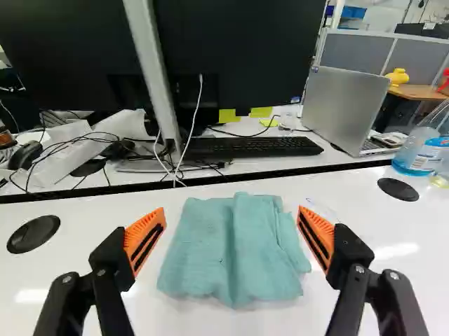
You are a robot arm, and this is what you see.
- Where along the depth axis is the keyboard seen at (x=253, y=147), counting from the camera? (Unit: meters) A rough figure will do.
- 0.53 m
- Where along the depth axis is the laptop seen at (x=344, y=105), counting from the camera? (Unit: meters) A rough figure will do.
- 0.52 m
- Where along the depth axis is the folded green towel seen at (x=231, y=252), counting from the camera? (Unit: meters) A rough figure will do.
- 0.27 m
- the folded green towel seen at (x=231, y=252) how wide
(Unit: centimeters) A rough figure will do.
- 23 cm
